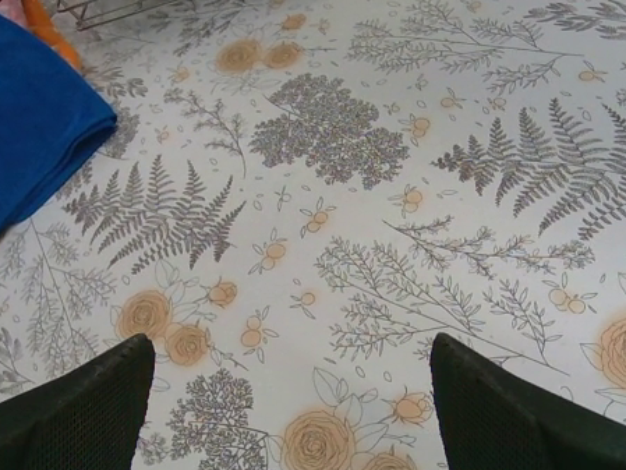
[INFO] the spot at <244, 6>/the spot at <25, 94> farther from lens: spot at <244, 6>
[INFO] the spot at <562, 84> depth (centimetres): 36.9
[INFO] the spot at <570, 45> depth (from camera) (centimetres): 38.4
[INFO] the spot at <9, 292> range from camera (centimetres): 40.0
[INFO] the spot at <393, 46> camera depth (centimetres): 42.8
